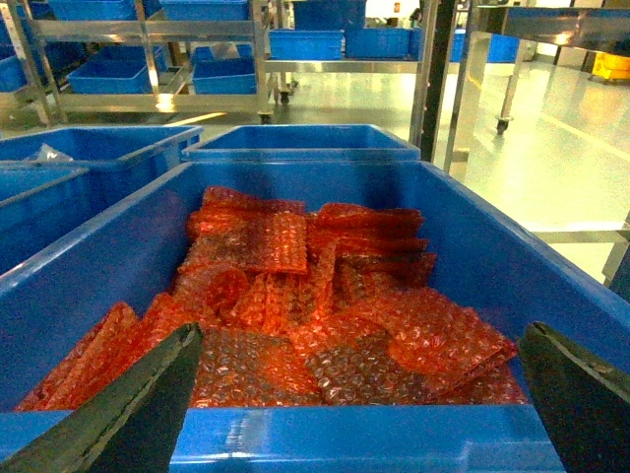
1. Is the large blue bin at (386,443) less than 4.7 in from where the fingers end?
Yes
